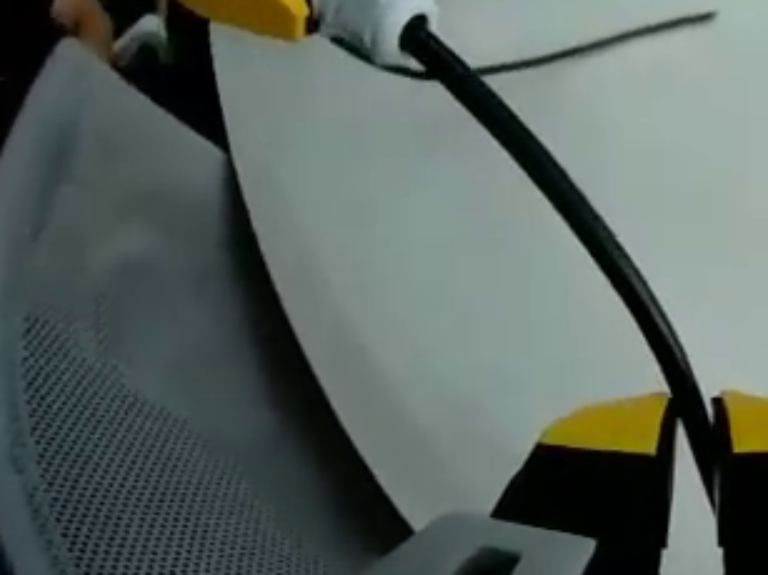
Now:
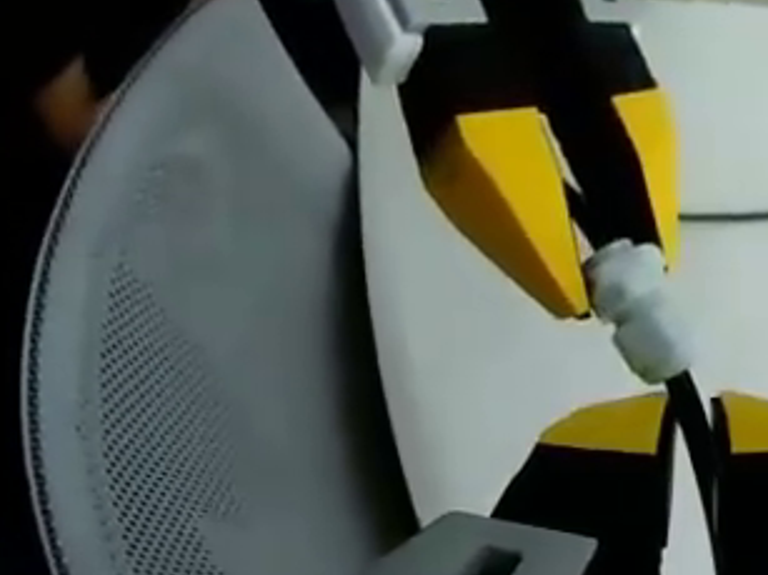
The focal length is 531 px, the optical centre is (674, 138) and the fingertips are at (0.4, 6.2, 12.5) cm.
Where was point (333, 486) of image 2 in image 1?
[281, 464]
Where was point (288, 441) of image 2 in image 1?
[224, 432]
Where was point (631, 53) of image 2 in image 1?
out of view
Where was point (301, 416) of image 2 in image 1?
[231, 405]
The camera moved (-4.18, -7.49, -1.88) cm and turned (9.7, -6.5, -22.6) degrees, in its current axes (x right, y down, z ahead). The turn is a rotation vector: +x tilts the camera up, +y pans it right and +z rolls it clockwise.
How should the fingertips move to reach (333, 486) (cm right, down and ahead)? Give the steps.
Match in image 1: (281, 464)
Lens distortion: too large to triangulate
Depth by eye ≈ 18.7 cm
Right of the camera ≈ -17.6 cm
Down from the camera ≈ 18.0 cm
Offset = (right, down, depth) - fingertips = (-17.6, 18.0, 18.7) - (0.4, 6.2, 12.5) = (-18.0, 11.8, 6.2) cm
Is that point where the fingertips would close? no
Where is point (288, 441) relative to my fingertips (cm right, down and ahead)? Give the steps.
Match in image 1: (224, 432)
Lens distortion: too large to triangulate
Depth by eye ≈ 18.0 cm
Right of the camera ≈ -19.4 cm
Down from the camera ≈ 15.2 cm
Offset = (right, down, depth) - fingertips = (-19.4, 15.2, 18.0) - (0.4, 6.2, 12.5) = (-19.8, 9.0, 5.5) cm
Is that point where the fingertips would close? no
